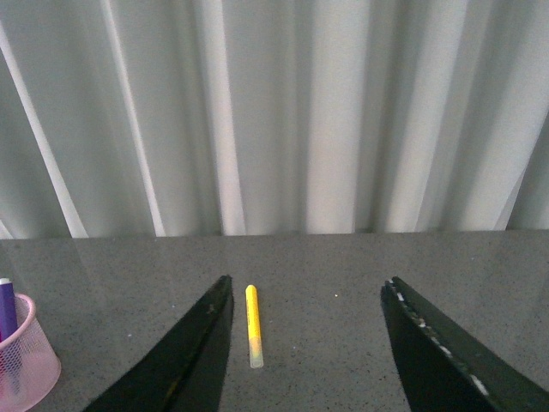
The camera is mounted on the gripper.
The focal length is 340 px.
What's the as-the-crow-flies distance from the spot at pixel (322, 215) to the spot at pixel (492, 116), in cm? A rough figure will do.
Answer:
Approx. 33 cm.
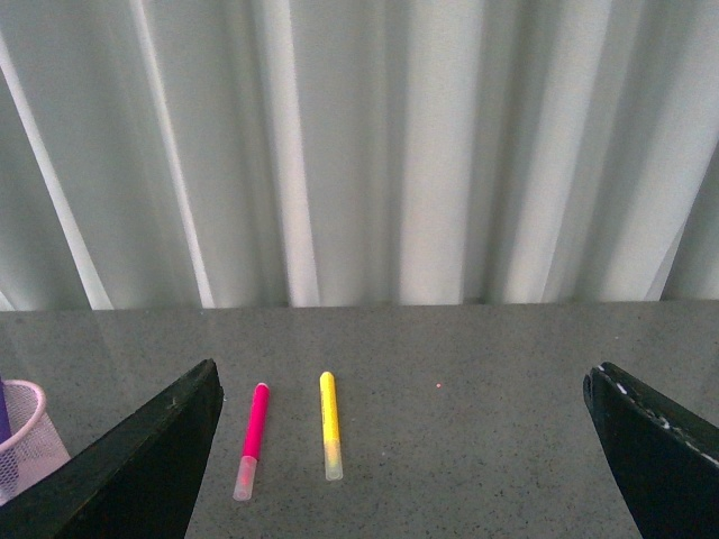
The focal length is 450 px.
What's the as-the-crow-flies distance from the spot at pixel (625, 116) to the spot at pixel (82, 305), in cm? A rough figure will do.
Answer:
Approx. 82 cm.
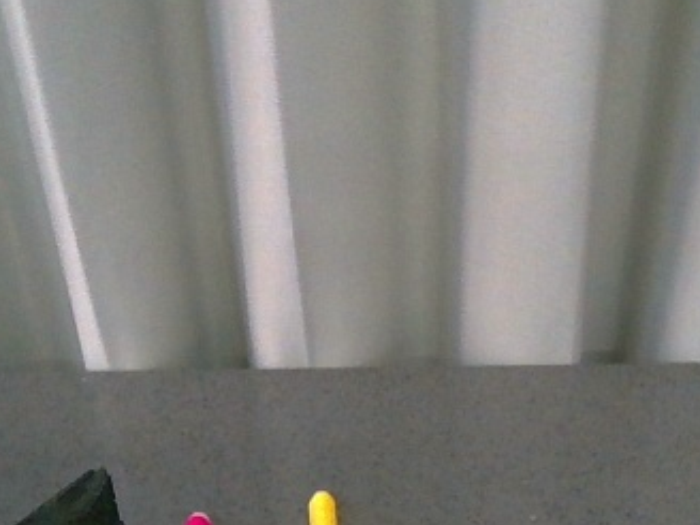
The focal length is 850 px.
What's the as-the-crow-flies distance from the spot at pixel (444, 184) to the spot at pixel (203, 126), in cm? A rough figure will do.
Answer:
Approx. 18 cm.
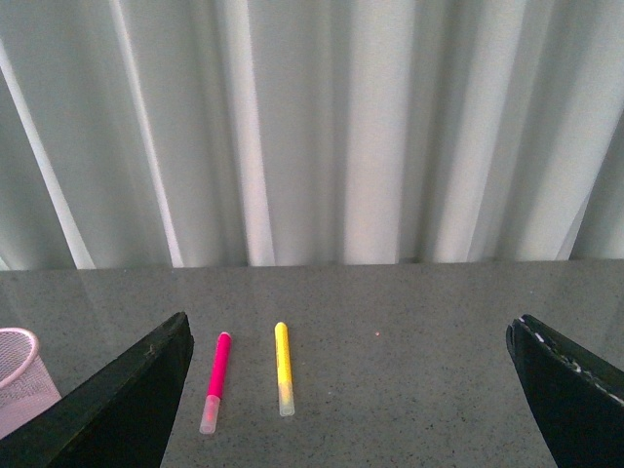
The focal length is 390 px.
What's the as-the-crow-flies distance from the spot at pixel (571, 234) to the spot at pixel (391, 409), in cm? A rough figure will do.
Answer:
Approx. 46 cm.
